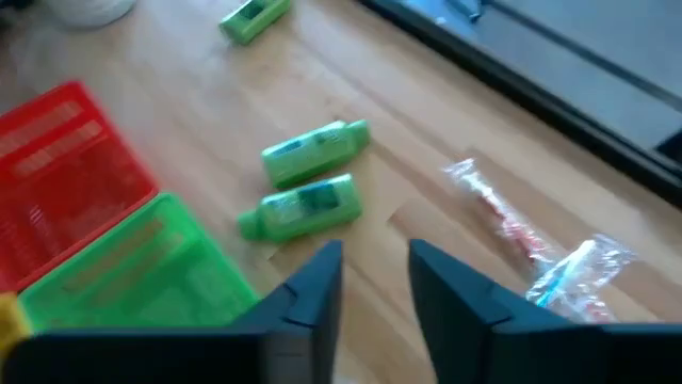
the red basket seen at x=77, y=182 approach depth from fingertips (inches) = 7.9
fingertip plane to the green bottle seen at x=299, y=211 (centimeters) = 15.1
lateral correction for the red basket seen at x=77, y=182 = left
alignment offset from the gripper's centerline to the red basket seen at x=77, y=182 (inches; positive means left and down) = 10.2, 1.8
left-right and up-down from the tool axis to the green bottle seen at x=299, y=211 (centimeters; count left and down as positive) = 4.9, 5.4
